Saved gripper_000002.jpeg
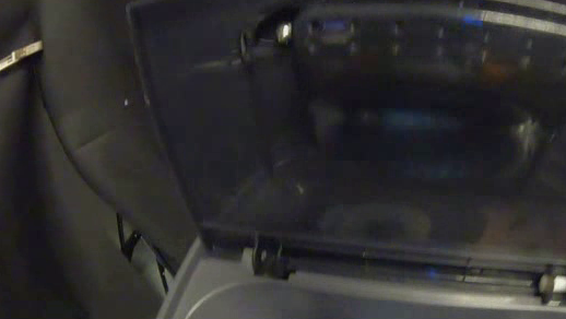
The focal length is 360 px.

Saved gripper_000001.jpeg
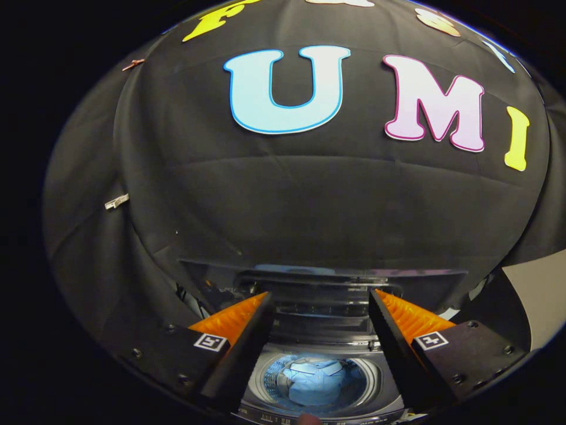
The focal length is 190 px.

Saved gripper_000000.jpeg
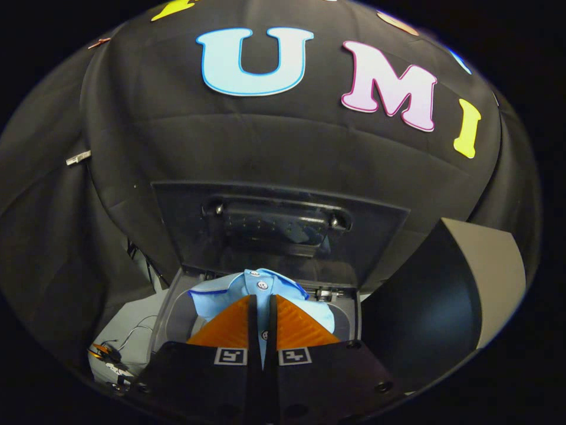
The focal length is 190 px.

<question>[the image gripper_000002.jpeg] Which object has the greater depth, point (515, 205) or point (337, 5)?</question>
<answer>point (515, 205)</answer>
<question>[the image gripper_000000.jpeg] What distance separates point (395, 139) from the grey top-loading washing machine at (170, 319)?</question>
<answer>87.6cm</answer>
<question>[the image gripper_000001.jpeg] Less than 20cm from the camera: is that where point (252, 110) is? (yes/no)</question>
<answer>no</answer>
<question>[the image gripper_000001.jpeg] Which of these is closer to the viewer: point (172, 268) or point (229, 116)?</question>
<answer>point (229, 116)</answer>
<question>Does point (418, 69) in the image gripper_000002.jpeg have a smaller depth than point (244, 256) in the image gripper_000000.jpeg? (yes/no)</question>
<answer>yes</answer>
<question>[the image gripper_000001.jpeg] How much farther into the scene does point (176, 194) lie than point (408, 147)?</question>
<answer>23.6cm</answer>
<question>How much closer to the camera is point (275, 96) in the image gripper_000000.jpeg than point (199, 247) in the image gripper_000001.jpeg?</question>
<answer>32.5cm</answer>
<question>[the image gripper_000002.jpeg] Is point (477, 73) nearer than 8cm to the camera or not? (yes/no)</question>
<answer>no</answer>
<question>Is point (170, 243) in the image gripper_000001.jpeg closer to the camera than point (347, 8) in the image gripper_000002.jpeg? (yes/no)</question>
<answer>no</answer>
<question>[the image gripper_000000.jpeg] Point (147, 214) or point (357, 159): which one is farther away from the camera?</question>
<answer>point (147, 214)</answer>
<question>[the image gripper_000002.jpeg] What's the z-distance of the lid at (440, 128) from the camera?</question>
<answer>18.6cm</answer>
